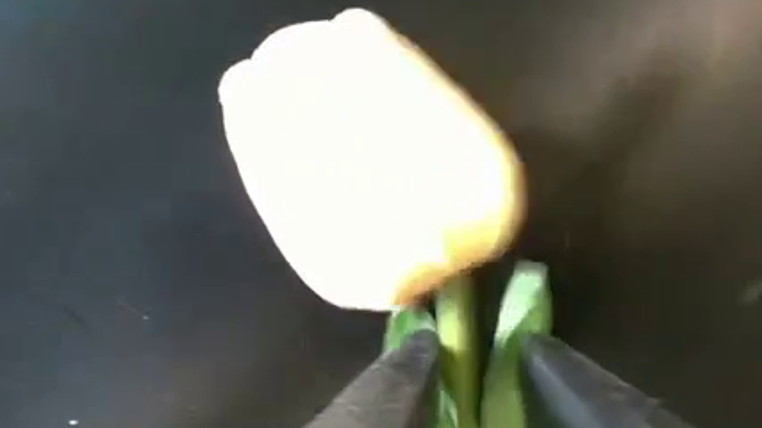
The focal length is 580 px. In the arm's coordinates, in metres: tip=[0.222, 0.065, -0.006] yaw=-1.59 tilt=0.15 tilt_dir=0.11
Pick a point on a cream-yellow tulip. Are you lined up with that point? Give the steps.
Cream-yellow tulip: at (366, 159)
Going straight down, the gripper lands at: (485, 360)
Offset right in the picture ≈ -0.020 m
Offset up in the picture ≈ 0.039 m
Picture right, in the arm's axes = (cos(yaw), sin(yaw)) = (cos(-1.59), sin(-1.59)) = (-0.019, -1.000)
Picture up, in the arm's axes = (-sin(yaw), cos(yaw)) = (1.000, -0.019)
Move = offset right × picture right + offset up × picture up = -0.020 × (-0.019, -1.000) + 0.039 × (1.000, -0.019) = (0.039, 0.019) m
New position = tip + move = (0.222, 0.065) + (0.039, 0.019) = (0.261, 0.084) m
Distance to move = √(0.039² + 0.019²) = 0.043 m
Lined up (within 0.02 m)? 0.043 ≥ 0.02, so no
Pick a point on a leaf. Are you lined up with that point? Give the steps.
Leaf: at (516, 320)
Going straight down, the gripper lands at: (485, 360)
Offset right in the picture ≈ 0.005 m
Offset up in the picture ≈ 0.009 m
Picture right, in the arm's axes = (cos(yaw), sin(yaw)) = (cos(-1.59), sin(-1.59)) = (-0.019, -1.000)
Picture up, in the arm's axes = (-sin(yaw), cos(yaw)) = (1.000, -0.019)
Move = offset right × picture right + offset up × picture up = 0.005 × (-0.019, -1.000) + 0.009 × (1.000, -0.019) = (0.009, -0.005) m
New position = tip + move = (0.222, 0.065) + (0.009, -0.005) = (0.231, 0.060) m
Distance to move = √(0.009² + (-0.005)²) = 0.010 m
Lined up (within 0.02 m)? 0.010 < 0.02, so yes
